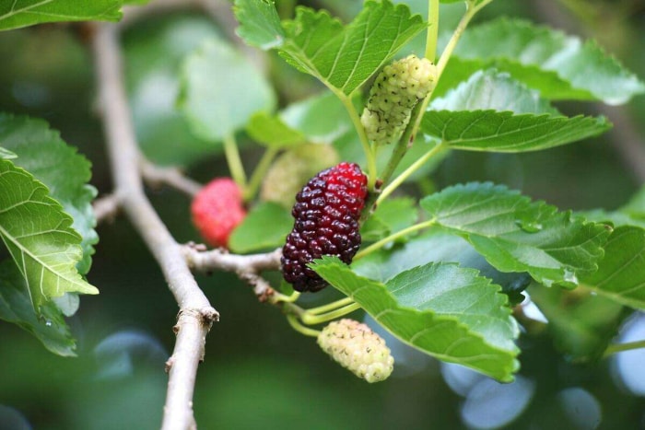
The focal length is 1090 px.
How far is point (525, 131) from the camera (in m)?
0.206
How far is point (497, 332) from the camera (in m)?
0.189
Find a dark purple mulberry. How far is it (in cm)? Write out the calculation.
Location: (324, 224)
Edges: (295, 288), (352, 163)
Apparent size = sqrt((352 - 295)^2 + (288 - 163)^2) = 137 px
Actual size: about 2.6 cm
Distance = focal length * actual size / apparent size = 1090 * 2.6 / 137 = 20.7 cm
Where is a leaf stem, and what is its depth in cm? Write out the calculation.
Location: (362, 139)
Edges: (342, 93), (373, 190)
Apparent size = sqrt((373 - 342)^2 + (190 - 93)^2) = 102 px
Actual size: about 1.9 cm
Distance = focal length * actual size / apparent size = 1090 * 1.9 / 102 = 20.3 cm
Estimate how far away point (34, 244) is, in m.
0.195
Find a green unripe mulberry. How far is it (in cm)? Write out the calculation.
Location: (396, 97)
Edges: (369, 138), (423, 58)
Apparent size = sqrt((423 - 369)^2 + (138 - 58)^2) = 97 px
Actual size: about 1.7 cm
Distance = focal length * actual size / apparent size = 1090 * 1.7 / 97 = 19.1 cm
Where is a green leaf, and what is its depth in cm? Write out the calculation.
Location: (438, 312)
Edges: (314, 264), (517, 349)
Apparent size = sqrt((517 - 314)^2 + (349 - 264)^2) = 220 px
Actual size: about 3.8 cm
Distance = focal length * actual size / apparent size = 1090 * 3.8 / 220 = 18.8 cm
